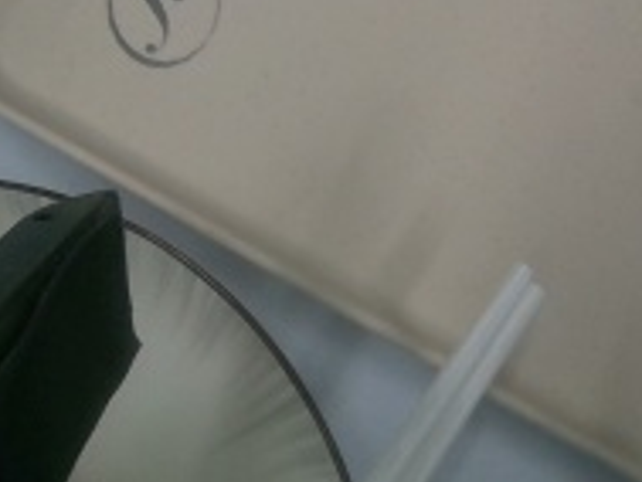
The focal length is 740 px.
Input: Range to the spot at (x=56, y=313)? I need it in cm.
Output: 7.9 cm
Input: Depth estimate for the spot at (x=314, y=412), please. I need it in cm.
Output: 14.8 cm
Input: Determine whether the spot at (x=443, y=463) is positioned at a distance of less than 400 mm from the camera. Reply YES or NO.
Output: YES
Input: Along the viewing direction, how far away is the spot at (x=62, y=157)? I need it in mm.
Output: 184 mm
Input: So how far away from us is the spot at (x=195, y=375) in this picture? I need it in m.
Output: 0.162 m
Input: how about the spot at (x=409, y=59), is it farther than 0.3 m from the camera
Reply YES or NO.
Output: NO
